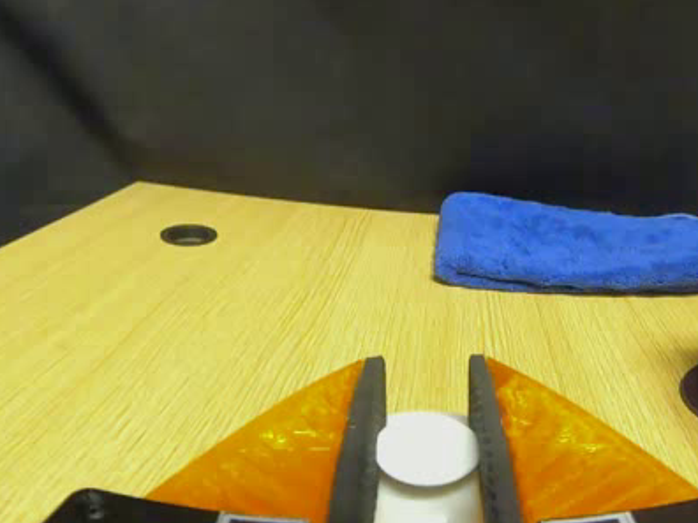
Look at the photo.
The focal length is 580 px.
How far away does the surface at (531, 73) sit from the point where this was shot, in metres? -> I'd say 0.506 metres.
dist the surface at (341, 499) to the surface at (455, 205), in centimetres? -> Straight line: 49.9 centimetres.
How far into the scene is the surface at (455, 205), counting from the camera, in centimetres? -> Close to 57.1 centimetres.
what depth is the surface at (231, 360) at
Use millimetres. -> Close to 364 millimetres.
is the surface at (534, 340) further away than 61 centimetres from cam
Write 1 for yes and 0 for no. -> 0
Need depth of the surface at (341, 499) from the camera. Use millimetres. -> I'd estimate 99 millimetres.
